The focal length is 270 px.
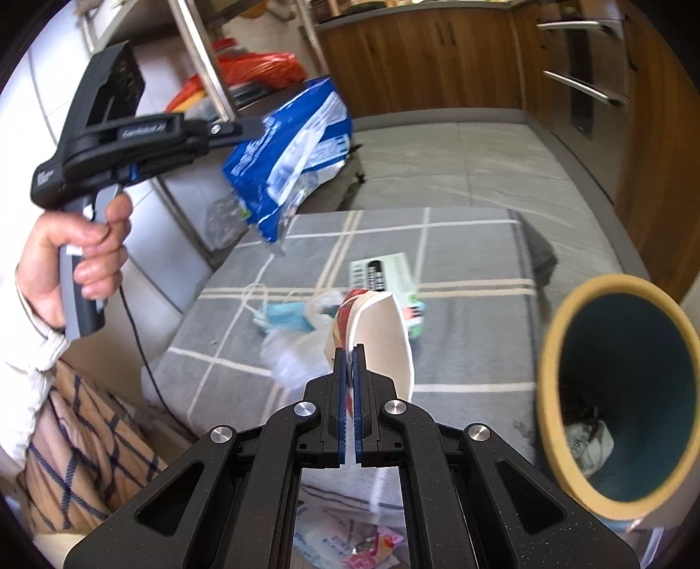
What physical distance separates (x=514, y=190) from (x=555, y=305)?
18.98 inches

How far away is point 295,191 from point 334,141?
60mm

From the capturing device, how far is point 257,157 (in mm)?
178

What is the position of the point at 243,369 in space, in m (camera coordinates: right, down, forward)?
(-0.133, 0.099, 0.304)

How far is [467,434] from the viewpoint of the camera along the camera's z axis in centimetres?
6.3

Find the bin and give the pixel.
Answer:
(620, 394)

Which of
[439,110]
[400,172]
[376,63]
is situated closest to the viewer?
[400,172]

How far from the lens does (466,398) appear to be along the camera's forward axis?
21.2 centimetres

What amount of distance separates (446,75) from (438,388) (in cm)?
160.8

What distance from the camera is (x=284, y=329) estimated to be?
0.297m

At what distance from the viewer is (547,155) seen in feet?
2.794

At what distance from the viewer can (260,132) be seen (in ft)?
0.556

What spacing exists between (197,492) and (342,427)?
0.150 feet

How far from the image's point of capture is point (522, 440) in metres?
0.167

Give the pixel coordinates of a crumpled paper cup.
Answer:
(380, 332)

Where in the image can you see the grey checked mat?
[459,245]

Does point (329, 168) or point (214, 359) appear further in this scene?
point (214, 359)

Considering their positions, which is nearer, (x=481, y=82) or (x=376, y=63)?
(x=481, y=82)

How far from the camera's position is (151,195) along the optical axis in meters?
0.557

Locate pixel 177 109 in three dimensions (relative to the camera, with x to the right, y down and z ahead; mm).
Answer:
(-396, -412, 417)
